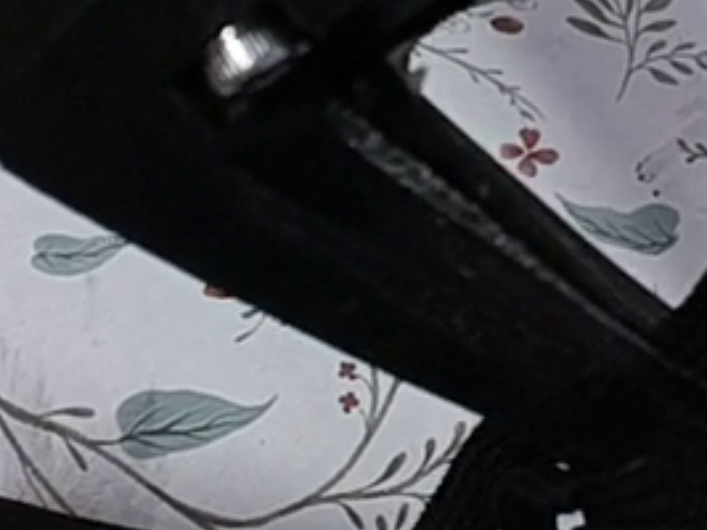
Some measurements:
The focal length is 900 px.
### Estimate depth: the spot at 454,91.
8 inches.

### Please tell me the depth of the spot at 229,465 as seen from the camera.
7 inches.

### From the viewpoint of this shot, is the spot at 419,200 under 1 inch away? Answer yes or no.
No.

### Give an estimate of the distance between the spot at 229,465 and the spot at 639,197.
4 inches.

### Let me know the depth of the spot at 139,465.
7 inches.

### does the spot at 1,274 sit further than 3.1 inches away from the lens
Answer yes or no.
Yes.

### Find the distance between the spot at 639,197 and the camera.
8 inches.

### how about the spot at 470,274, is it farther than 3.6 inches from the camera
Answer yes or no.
No.

